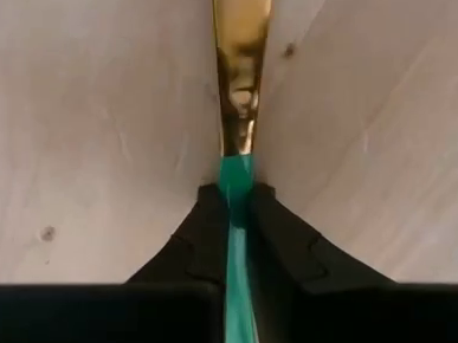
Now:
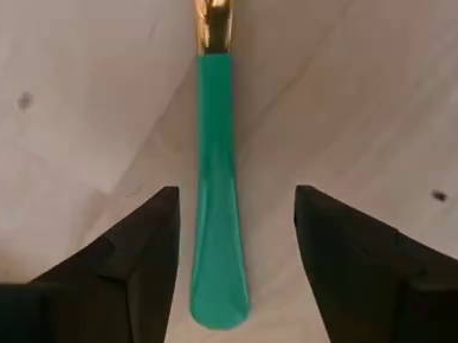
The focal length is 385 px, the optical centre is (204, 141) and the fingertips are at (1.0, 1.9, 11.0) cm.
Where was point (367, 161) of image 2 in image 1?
[401, 242]
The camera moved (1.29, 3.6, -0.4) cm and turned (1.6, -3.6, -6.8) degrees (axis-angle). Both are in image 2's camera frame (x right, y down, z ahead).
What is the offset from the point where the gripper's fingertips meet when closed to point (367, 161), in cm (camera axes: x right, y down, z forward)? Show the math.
In image 1: (401, 242)
Lens distortion: small
Without the rotation = (401, 242) rotated by (-1.6, 3.6, 6.8) degrees = (420, 282)
Parallax in y = 282 − 161 = 121 px
Pixels from centre = 282 − 141 = 141 px
Depth = (focal length × move down − pixels from centre × move ahead) ÷ parallax = (385 × 3.6 − 141 × (-0.4)) ÷ 121 = (1386 − (-56.4)) ÷ 121 = 1442.4 ÷ 121 = 11.9 cm
Right of the camera = (x − centre x) × depth ÷ focal length = (367 − 204) × 11.9 ÷ 385 = 5.0 cm
Down from the camera = (y − centre y) × depth ÷ focal length = (161 − 141) × 11.9 ÷ 385 = 0.6 cm
From the fingertips = (right, down, depth) − fingertips = (5.0, 0.6, 11.9) − (1.0, 1.9, 11.0) = (4.0, -1.3, 0.9) cm
Would the fingertips close on that exact spot? maybe
